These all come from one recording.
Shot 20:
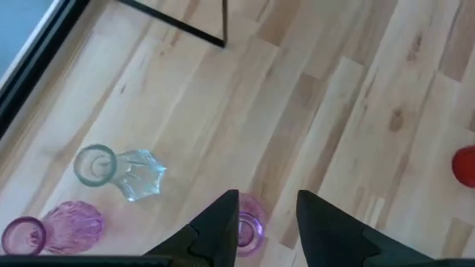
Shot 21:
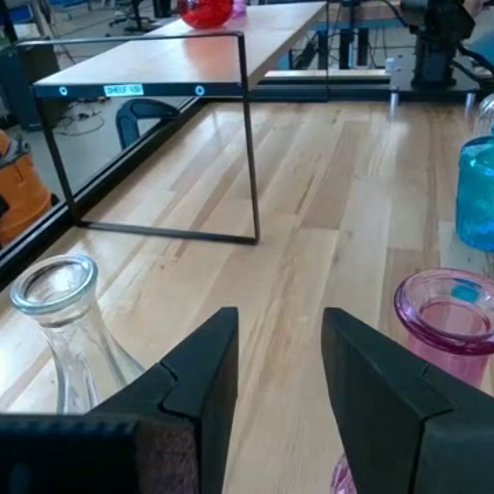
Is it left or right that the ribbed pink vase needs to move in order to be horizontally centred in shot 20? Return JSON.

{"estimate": "right"}

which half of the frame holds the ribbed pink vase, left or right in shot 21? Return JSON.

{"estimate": "right"}

